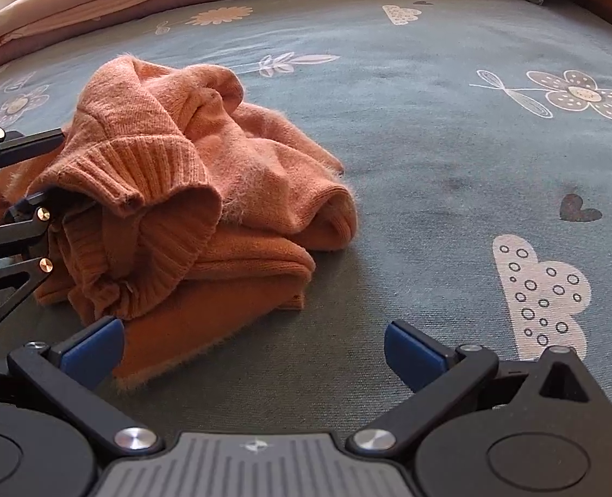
### How far is it from pixel x=449, y=398 over to pixel x=88, y=174 (inches)? Return JSON.
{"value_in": 7.1}

### What distance separates pixel x=566, y=295 from the camera (inches)? Return JSON.
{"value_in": 9.0}

### How far is pixel x=88, y=174 from where the picture was taken (inches)? Return JSON.
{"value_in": 6.9}

### Pixel x=379, y=284 nearer to the lens than pixel x=449, y=398? Return JSON.
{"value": false}

